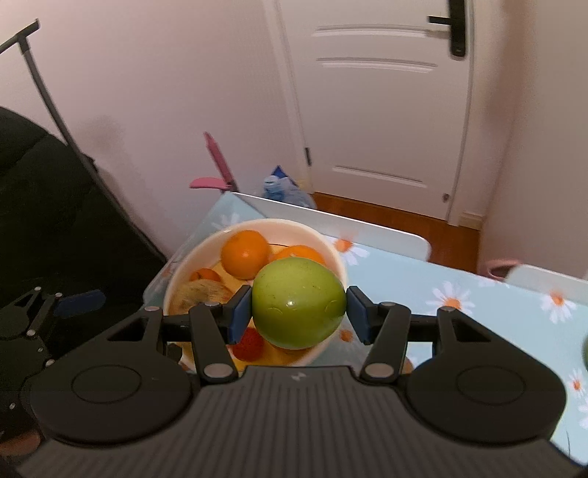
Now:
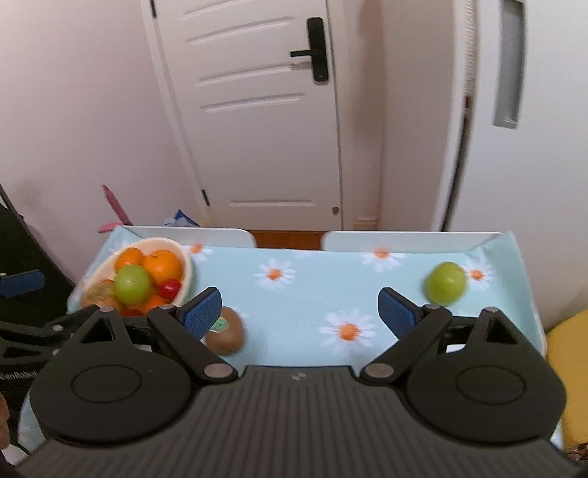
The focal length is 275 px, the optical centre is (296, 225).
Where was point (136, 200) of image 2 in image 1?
[233, 150]
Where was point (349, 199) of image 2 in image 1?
[462, 189]
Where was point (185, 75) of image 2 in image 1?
[301, 22]
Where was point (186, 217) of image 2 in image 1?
[287, 176]
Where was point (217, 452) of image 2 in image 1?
on the gripper
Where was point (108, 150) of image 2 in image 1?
[206, 91]
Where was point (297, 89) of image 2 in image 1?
[429, 59]
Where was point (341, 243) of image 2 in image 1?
[529, 279]
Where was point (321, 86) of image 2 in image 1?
[456, 61]
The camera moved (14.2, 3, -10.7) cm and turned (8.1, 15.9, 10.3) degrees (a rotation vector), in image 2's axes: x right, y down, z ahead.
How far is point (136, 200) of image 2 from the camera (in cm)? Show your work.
Match in image 1: (233, 150)
Lens distortion: too large to triangulate
Estimated depth ~ 106.7 cm
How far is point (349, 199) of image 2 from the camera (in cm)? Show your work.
Match in image 1: (462, 189)
Lens distortion: too large to triangulate
Estimated depth ~ 140.7 cm
